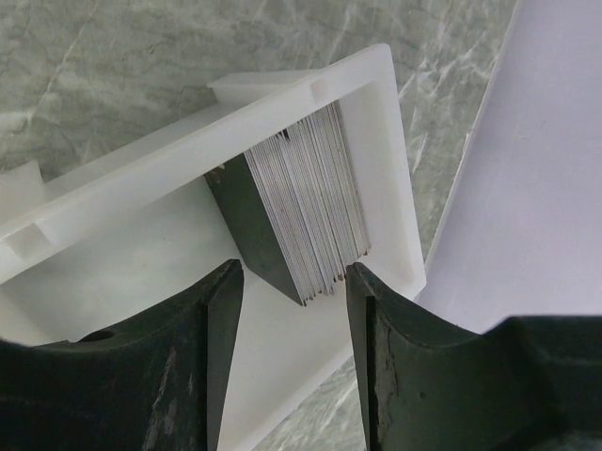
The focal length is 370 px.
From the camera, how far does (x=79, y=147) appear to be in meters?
0.150

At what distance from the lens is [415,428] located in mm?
65

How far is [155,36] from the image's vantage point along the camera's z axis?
0.154 m

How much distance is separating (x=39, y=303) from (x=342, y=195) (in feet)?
0.458

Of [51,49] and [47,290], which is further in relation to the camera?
[47,290]

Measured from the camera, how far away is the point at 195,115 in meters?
0.169

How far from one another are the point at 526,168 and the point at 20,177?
368 mm

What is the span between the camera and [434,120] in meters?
0.281

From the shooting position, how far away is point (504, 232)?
34.3 cm

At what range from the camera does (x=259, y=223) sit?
0.157 m

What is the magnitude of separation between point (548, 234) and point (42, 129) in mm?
358

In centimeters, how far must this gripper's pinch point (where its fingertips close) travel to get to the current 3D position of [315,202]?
2.8

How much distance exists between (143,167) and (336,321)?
0.111 metres

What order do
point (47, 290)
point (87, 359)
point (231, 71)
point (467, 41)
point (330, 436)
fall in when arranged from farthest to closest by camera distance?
point (330, 436)
point (467, 41)
point (231, 71)
point (47, 290)
point (87, 359)

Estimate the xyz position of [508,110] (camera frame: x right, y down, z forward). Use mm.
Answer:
(190, -107, 348)

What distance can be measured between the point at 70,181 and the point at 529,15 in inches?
15.03

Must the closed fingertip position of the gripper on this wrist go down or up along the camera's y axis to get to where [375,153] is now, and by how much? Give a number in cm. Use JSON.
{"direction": "up", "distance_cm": 4.5}

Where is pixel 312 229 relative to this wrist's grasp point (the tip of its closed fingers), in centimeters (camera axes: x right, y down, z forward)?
(0.5, -1.4, 1.3)

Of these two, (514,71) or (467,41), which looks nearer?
(467,41)

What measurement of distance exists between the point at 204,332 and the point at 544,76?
0.380m

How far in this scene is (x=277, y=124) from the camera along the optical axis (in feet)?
0.366

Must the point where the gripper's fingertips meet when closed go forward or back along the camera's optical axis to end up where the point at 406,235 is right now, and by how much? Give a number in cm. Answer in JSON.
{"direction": "forward", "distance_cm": 2.3}

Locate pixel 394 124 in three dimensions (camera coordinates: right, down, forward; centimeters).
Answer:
(3.3, -3.8, 14.2)

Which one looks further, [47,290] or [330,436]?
[330,436]

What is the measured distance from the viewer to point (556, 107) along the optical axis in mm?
325

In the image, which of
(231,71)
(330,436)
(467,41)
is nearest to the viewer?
(231,71)

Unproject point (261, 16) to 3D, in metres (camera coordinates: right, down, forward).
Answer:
(-0.023, -0.101, 0.179)
